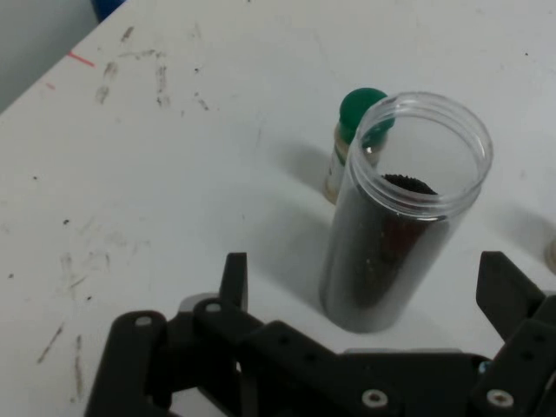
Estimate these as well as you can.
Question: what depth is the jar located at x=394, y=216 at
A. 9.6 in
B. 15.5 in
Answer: A

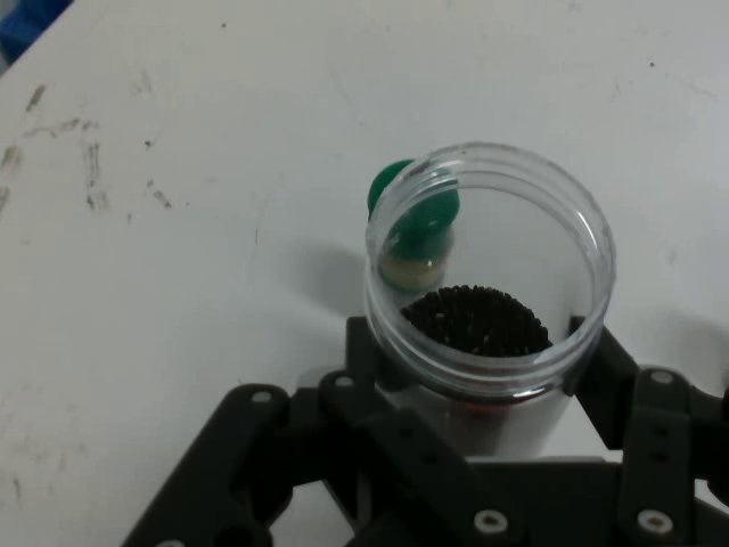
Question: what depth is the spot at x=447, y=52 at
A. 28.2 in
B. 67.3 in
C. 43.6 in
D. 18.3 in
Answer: D

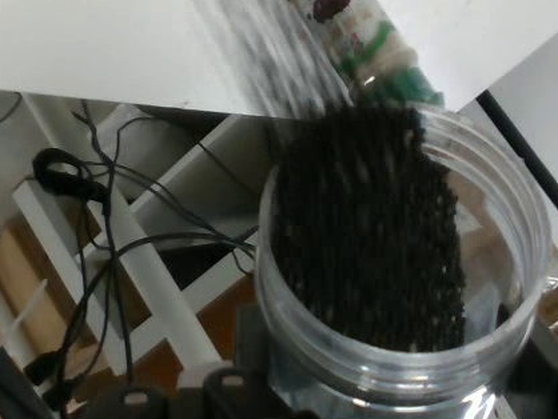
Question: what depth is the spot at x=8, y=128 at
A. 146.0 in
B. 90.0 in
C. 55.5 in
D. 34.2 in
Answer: C

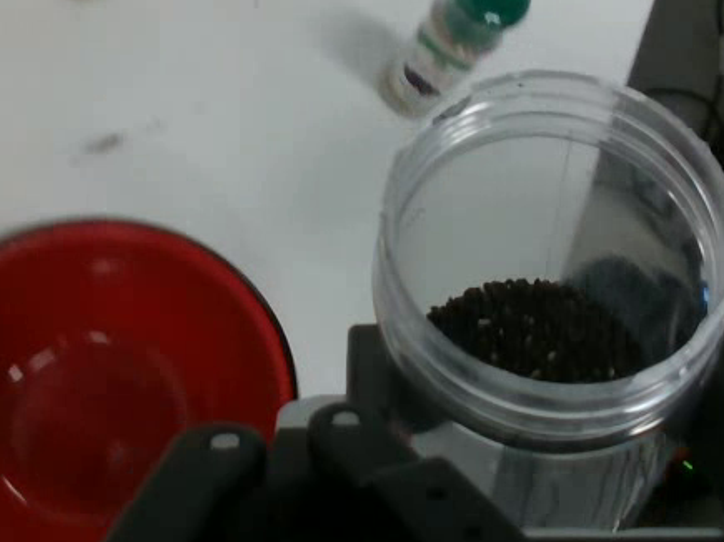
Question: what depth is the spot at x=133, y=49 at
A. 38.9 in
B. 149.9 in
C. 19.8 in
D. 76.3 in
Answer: C

